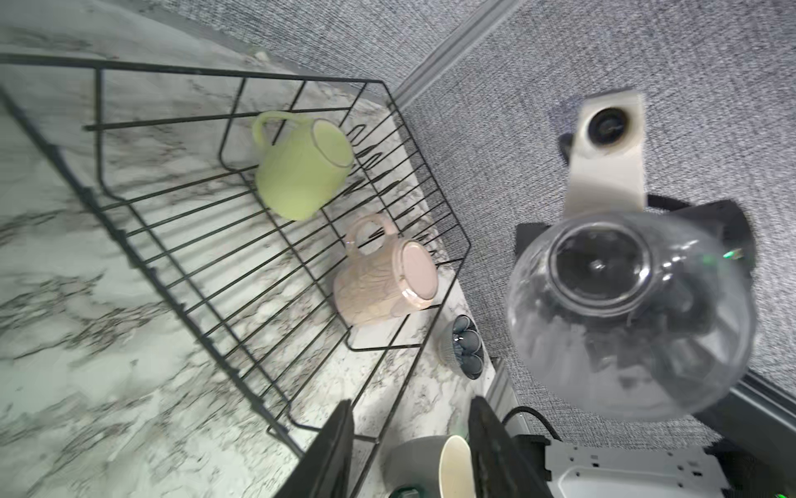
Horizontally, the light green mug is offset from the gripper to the left.
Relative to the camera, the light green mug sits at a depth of 296 mm.
